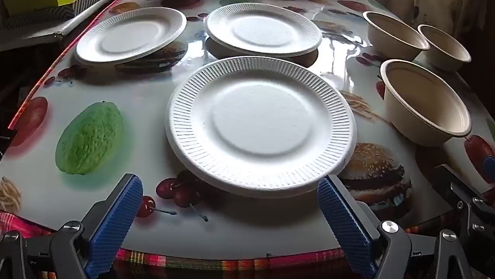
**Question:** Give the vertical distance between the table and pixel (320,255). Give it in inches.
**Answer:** 0.0 in

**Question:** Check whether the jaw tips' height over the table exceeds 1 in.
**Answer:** yep

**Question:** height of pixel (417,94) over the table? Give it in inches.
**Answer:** 0.6 in

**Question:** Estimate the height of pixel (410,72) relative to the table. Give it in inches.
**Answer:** 1.4 in

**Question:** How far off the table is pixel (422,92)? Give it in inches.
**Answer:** 0.8 in

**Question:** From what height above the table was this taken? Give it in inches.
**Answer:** 6.3 in

